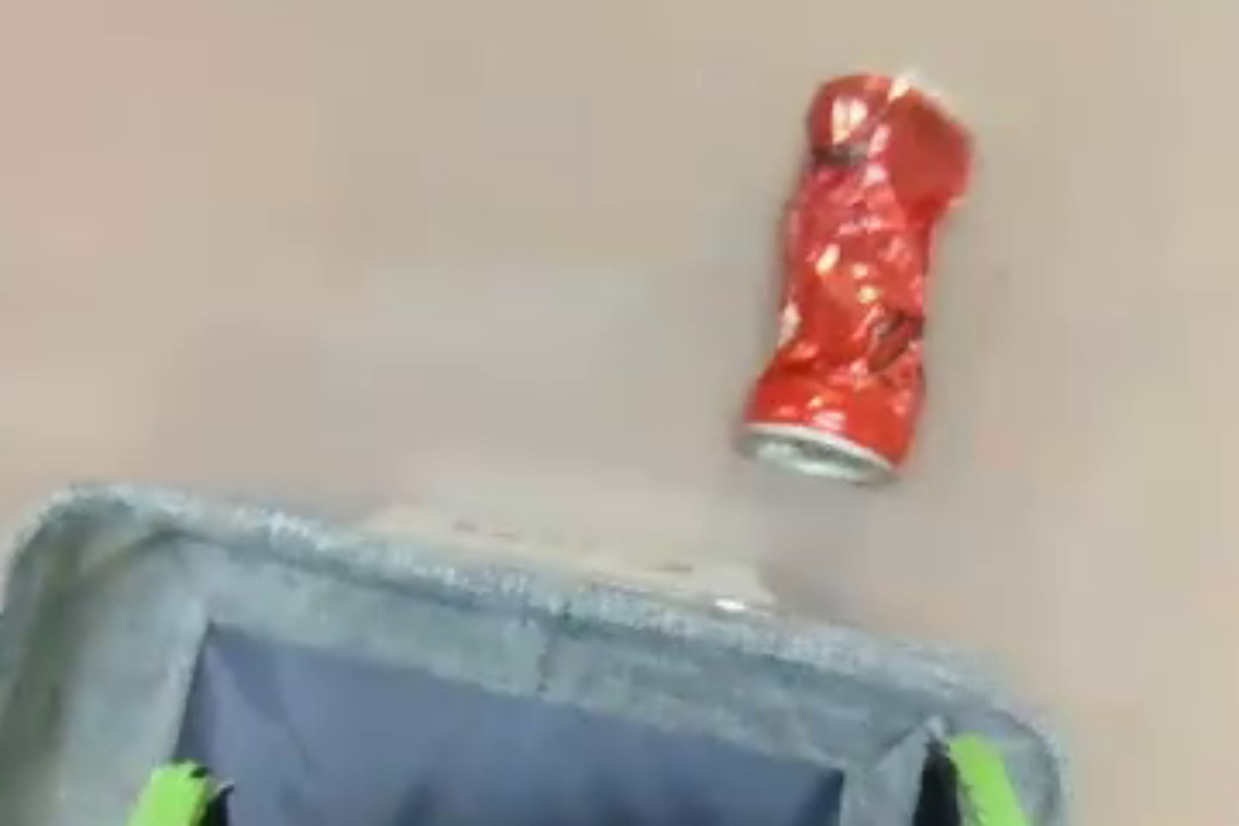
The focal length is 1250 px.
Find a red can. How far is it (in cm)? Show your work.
Location: (831, 411)
Opposite edges: (783, 260), (924, 289)
Size in the image = √((924 - 783)² + (289 - 260)²) = 144 px
True size ≈ 4.4 cm
Depth = focal length · true size / size in the image = 1250 · 4.4 / 144 = 38.2 cm
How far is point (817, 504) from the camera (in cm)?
39.1
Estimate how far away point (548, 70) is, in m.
0.418
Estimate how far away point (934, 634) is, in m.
0.382
